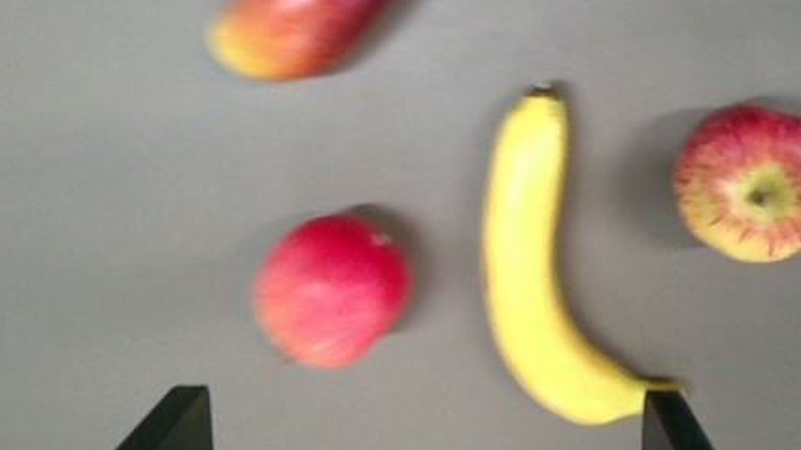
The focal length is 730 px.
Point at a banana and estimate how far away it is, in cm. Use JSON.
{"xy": [533, 276], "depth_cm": 38.0}
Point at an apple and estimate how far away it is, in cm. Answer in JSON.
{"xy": [760, 186], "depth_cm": 32.4}
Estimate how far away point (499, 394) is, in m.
0.43
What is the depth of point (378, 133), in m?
0.42
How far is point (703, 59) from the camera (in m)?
0.38
